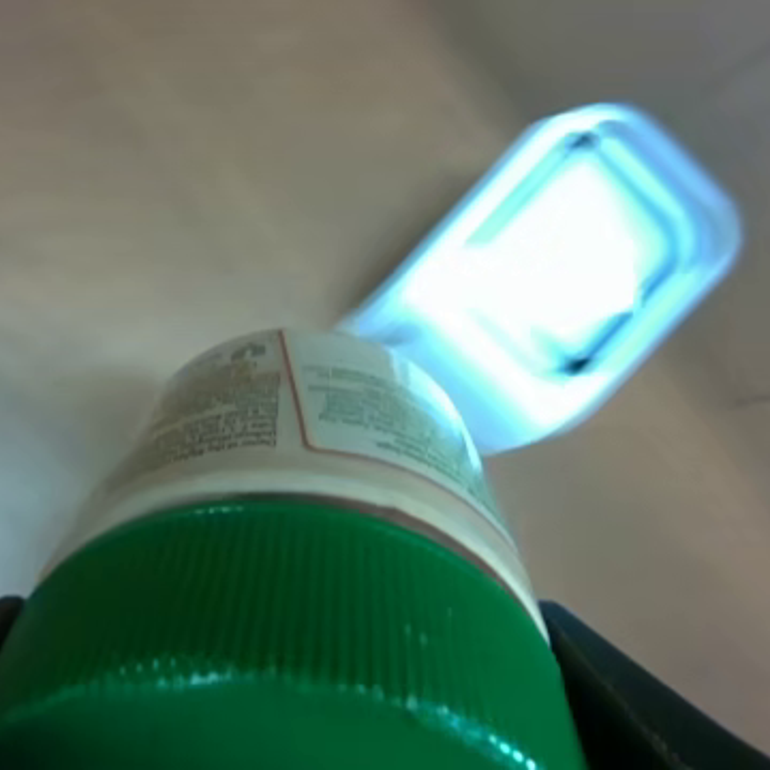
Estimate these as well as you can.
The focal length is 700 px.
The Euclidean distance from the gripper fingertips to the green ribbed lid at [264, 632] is 37 millimeters.
